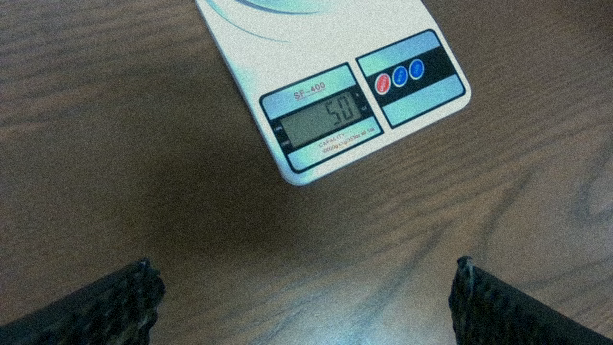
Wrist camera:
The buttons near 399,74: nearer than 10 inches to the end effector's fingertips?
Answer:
Yes.
